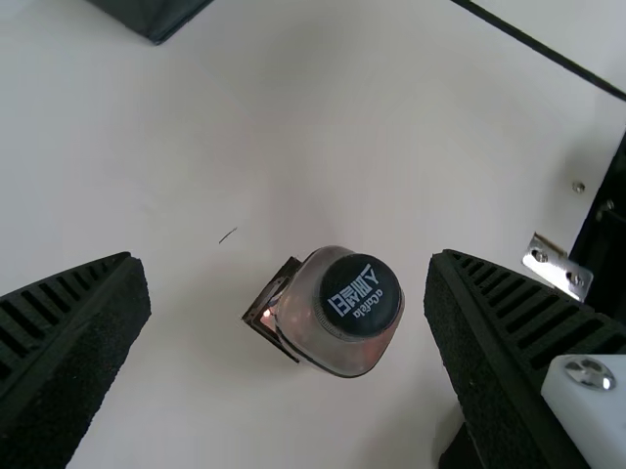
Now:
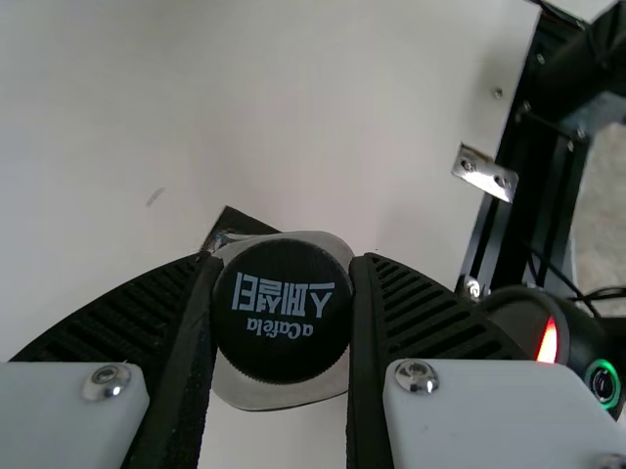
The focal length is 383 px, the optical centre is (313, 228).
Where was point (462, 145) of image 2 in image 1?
[535, 234]
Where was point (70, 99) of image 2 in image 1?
[171, 133]
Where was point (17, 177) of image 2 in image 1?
[111, 196]
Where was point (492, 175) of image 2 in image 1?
[564, 270]
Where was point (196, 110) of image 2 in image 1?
[279, 160]
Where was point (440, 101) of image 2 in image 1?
[518, 187]
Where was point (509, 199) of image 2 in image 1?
[580, 300]
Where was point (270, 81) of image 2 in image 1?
[353, 143]
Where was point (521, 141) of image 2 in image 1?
[600, 240]
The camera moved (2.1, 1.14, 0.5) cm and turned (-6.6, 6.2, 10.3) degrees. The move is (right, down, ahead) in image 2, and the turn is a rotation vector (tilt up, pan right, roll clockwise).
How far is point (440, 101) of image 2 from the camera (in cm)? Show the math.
Match in image 1: (518, 187)
Lens distortion: small
Without the rotation = (518, 187) rotated by (6.6, -6.2, -10.3) degrees = (458, 113)
Disparity in x = 458 - 440 = 18 px
Pixels from centre = 458 - 313 = 145 px
Depth = (focal length × move right - pixels from centre × move ahead) / disparity = (383 × 2.1 - 145 × 0.5) / 18 = (804.3 - 72.5) / 18 = 731.8 / 18 = 40.7 cm
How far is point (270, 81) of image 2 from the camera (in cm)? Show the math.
Match in image 1: (353, 143)
Lens distortion: small
Without the rotation = (353, 143) rotated by (6.6, -6.2, -10.3) degrees = (292, 94)
Disparity in x = 292 - 270 = 22 px
Pixels from centre = 292 - 313 = -21 px
Depth = (focal length × move right - pixels from centre × move ahead) / disparity = (383 × 2.1 - (-21) × 0.5) / 22 = (804.3 - (-10.5)) / 22 = 814.8 / 22 = 37.0 cm
